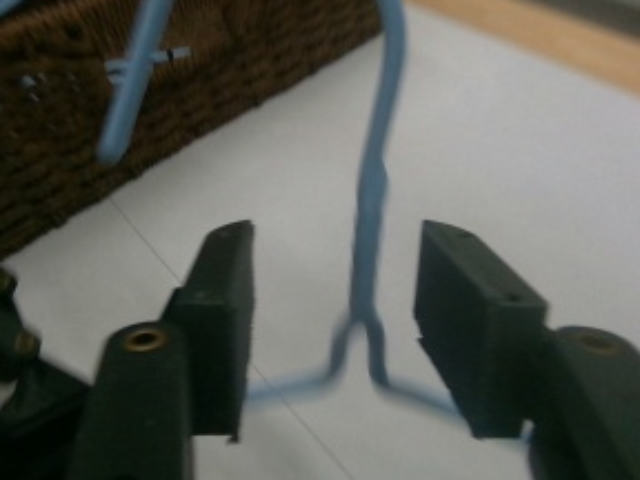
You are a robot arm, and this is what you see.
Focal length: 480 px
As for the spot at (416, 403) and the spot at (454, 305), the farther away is the spot at (416, 403).
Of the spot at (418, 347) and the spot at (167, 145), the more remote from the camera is the spot at (167, 145).
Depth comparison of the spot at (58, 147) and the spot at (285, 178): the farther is the spot at (285, 178).
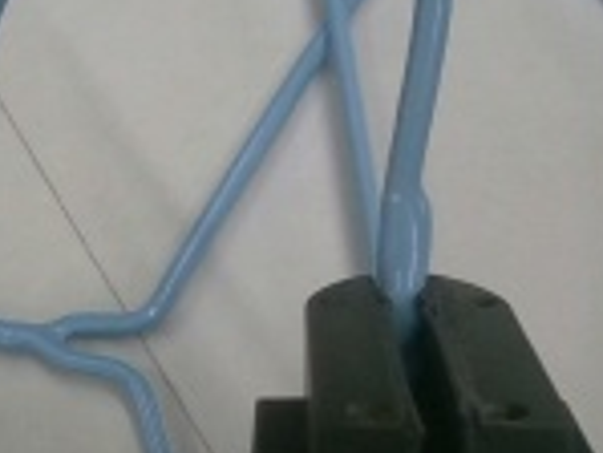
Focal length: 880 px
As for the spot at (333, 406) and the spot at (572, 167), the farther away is the spot at (572, 167).
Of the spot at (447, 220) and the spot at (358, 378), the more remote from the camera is the spot at (447, 220).
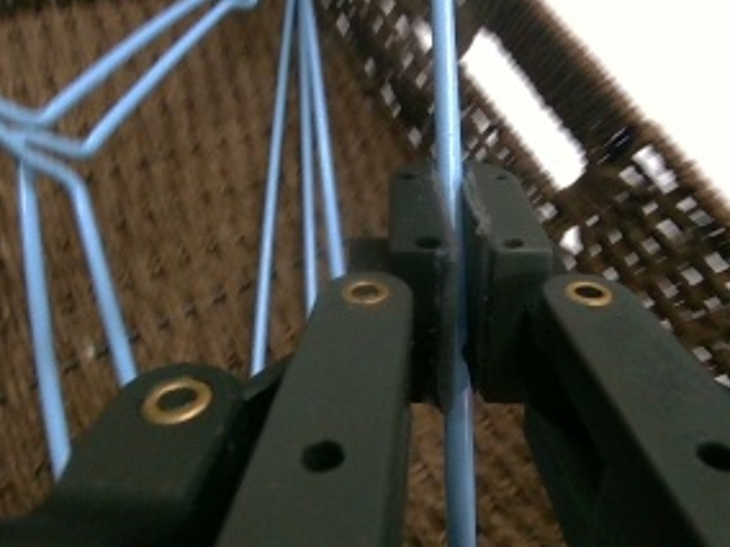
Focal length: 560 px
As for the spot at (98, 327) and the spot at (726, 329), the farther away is the spot at (98, 327).
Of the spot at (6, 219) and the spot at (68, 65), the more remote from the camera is the spot at (68, 65).
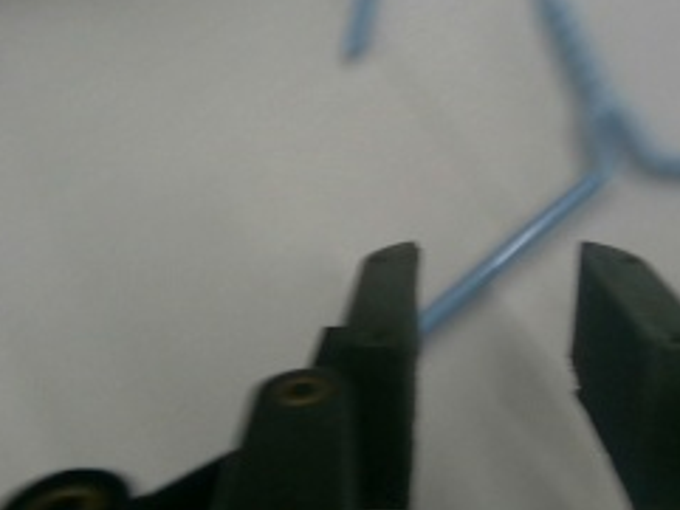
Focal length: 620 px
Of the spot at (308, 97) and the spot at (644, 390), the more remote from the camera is the spot at (308, 97).
